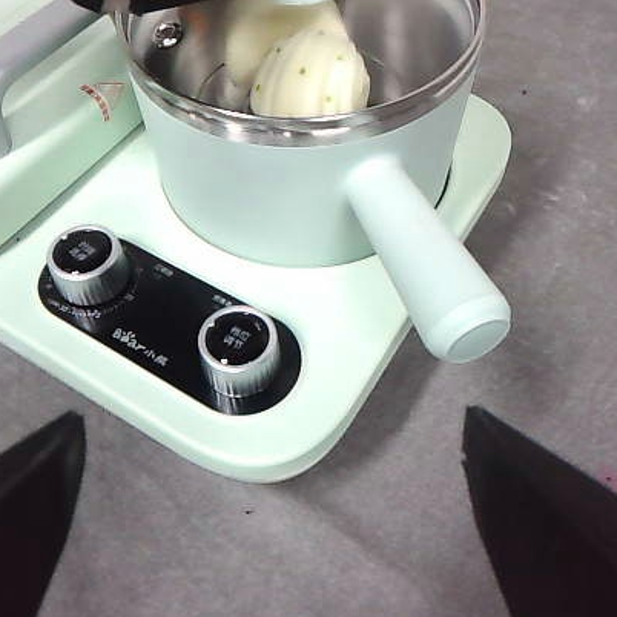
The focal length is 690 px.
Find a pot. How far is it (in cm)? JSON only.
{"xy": [327, 191], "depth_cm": 28.5}
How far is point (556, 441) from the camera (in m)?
0.33
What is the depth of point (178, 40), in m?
0.34
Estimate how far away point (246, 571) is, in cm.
29.8
